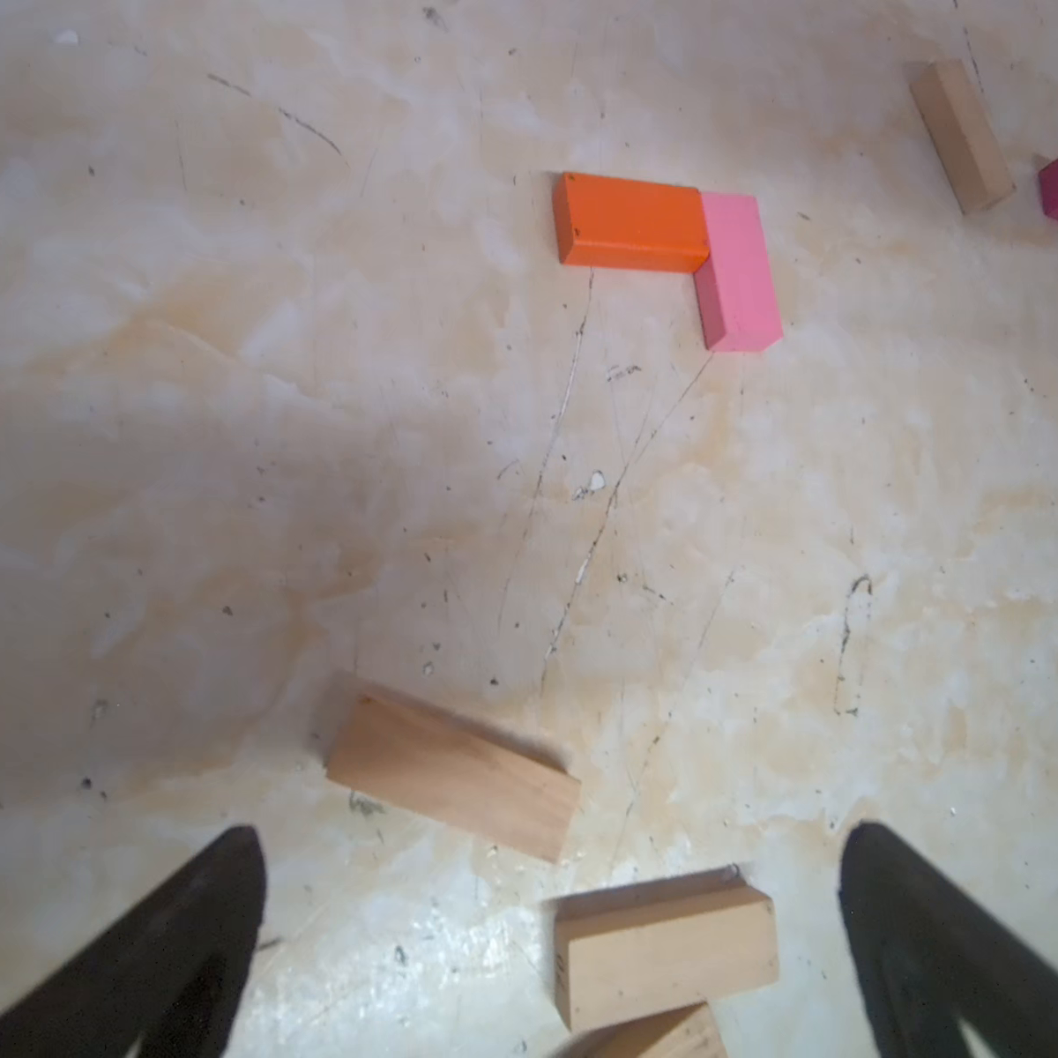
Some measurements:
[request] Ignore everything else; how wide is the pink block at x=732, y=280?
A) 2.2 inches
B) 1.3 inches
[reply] B)
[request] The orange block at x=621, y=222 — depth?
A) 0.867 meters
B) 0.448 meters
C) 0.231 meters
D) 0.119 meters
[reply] C)
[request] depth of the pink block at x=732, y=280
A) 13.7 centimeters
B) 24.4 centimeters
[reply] B)
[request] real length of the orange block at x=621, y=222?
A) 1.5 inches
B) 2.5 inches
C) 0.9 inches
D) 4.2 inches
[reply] B)
